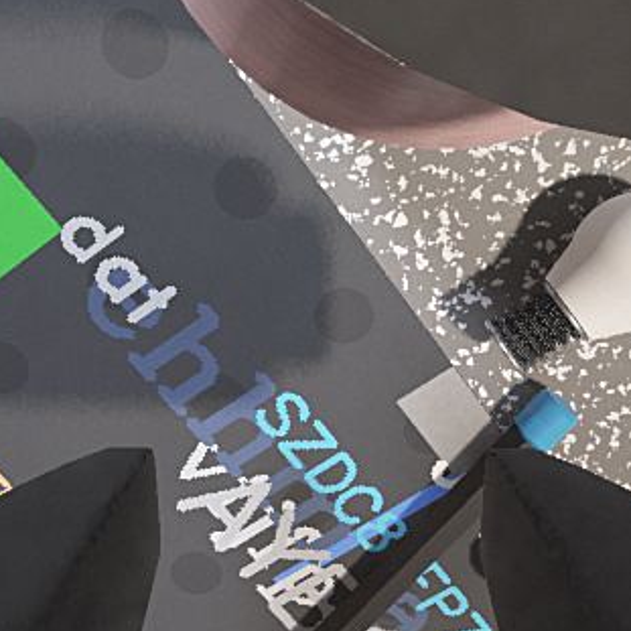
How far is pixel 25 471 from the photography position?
0.163 m

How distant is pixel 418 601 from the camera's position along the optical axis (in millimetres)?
176

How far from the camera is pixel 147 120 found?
13.3cm

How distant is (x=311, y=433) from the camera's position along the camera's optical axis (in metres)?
0.158

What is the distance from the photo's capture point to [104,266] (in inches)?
5.68

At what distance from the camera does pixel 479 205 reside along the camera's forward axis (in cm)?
13.9

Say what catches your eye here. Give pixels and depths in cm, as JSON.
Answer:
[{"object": "bulb", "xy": [615, 278], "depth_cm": 12.2}, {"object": "pencil", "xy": [418, 548], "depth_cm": 15.9}]

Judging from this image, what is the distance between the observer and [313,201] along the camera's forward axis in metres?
0.138

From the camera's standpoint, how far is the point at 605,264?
122mm

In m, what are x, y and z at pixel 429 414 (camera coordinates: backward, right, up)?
(-0.156, 0.025, -0.021)
